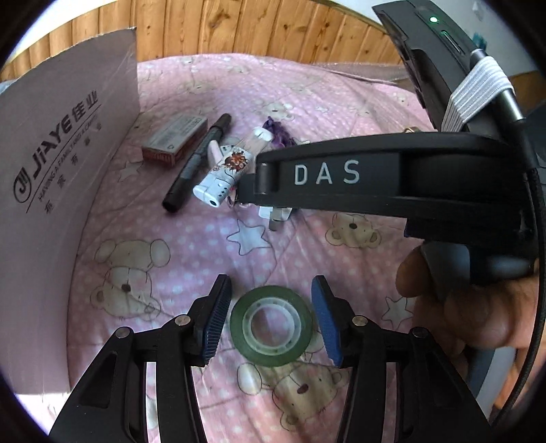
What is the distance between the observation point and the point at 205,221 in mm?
144

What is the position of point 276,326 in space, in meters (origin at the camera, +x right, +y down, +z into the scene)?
(0.004, 0.060, 0.116)

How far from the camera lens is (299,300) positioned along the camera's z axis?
0.405ft

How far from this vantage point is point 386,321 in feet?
0.418

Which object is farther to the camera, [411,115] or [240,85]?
[411,115]

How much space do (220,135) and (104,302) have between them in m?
0.175

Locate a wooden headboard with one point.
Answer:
[238, 27]

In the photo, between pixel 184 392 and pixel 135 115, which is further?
pixel 135 115

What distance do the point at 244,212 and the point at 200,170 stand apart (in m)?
0.055

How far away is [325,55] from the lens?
0.450 meters

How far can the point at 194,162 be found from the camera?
158mm

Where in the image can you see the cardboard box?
(51, 170)

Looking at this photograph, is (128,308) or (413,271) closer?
(413,271)

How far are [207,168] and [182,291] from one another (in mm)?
104

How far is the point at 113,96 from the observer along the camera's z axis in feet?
0.413

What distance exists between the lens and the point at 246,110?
0.781ft

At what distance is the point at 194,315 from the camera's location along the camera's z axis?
81mm

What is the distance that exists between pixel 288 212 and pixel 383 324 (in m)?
0.109

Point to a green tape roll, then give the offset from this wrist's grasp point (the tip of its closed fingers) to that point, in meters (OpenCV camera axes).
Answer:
[271,327], offset (0.001, 0.025, -0.016)

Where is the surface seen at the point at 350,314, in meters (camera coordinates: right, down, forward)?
(0.035, 0.038, 0.081)
